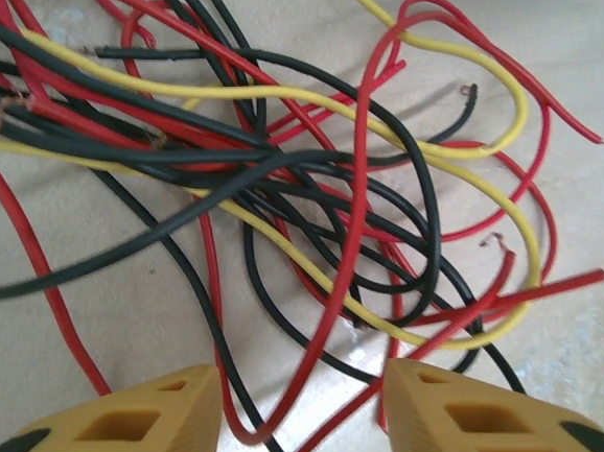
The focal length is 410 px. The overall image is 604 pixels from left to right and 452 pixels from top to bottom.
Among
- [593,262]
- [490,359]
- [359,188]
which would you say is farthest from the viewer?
[593,262]

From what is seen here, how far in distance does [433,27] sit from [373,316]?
0.13 meters

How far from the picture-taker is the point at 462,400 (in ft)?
0.23

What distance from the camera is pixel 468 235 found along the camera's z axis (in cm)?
17.0

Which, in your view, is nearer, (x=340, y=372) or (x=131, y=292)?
(x=131, y=292)

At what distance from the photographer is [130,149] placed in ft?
0.31

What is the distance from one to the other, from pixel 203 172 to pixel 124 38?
57 millimetres

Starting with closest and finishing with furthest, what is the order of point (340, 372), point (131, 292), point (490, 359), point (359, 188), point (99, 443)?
point (99, 443) → point (359, 188) → point (131, 292) → point (340, 372) → point (490, 359)

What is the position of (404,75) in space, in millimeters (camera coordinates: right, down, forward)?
(42, -62, 169)

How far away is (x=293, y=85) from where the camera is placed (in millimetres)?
150

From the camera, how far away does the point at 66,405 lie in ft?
0.37

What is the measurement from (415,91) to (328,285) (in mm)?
93

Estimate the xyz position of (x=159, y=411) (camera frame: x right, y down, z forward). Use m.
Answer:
(-0.025, 0.033, 0.070)

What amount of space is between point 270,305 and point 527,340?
12.0 cm

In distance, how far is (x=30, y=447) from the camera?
0.194ft

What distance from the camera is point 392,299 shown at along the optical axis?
0.15m

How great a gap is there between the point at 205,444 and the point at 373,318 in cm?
5.9

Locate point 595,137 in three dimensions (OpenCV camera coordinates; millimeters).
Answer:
(142, -43, 198)

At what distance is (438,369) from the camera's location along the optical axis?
0.274 ft

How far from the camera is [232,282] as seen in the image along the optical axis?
0.13m

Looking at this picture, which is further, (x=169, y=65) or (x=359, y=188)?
(x=169, y=65)

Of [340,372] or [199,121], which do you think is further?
[340,372]

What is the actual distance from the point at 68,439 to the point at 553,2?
10.41 inches
